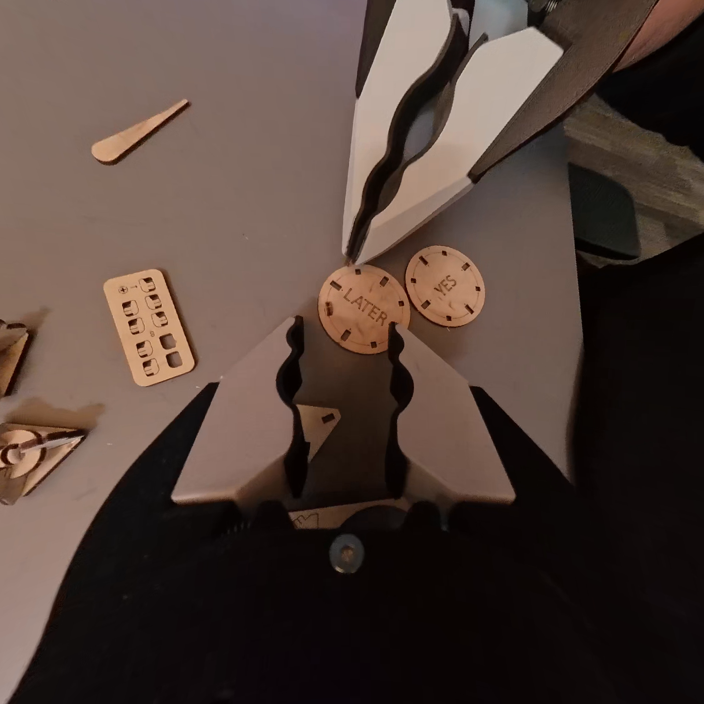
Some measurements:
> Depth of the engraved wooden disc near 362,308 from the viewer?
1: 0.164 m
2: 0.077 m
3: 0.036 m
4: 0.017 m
1
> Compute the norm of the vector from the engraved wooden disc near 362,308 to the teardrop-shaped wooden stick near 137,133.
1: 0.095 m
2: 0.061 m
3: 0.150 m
3
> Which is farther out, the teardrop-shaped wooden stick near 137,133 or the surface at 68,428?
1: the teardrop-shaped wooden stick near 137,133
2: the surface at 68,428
1
